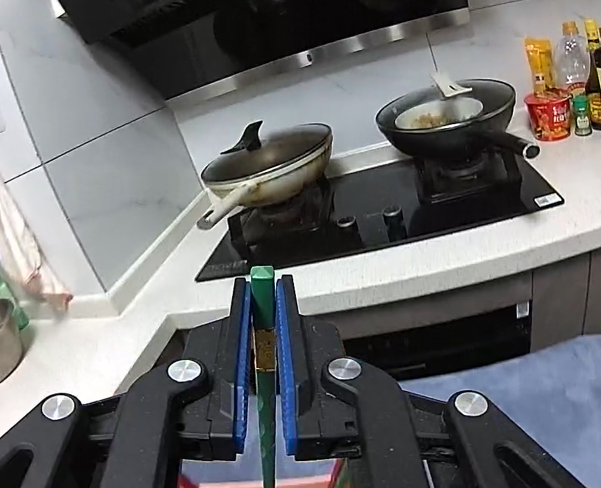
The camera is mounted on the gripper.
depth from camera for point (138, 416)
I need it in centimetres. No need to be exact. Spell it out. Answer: Seven centimetres.
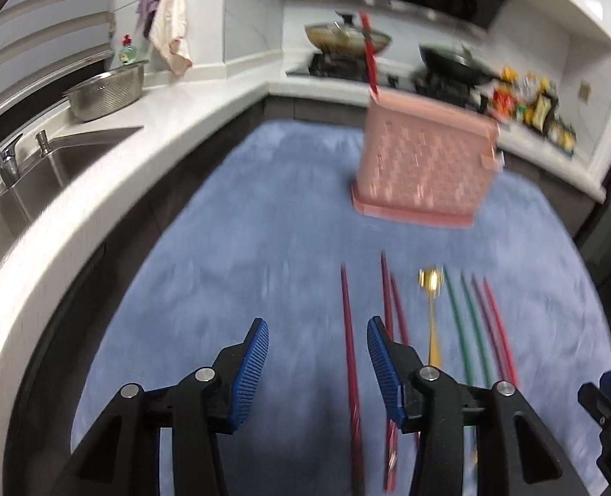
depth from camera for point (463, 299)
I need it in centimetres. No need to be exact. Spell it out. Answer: Twenty-five centimetres.
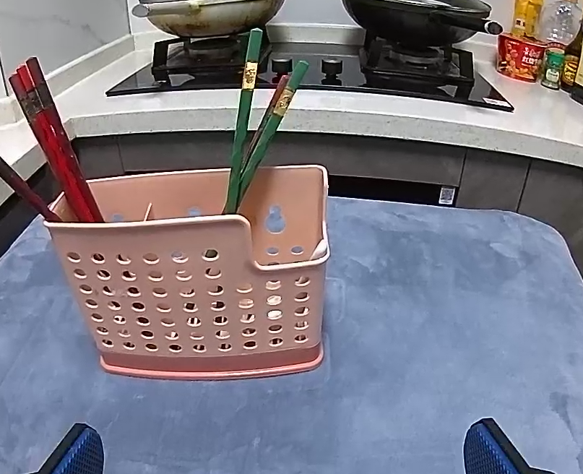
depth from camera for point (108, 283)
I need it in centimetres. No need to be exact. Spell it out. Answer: Twenty-eight centimetres.
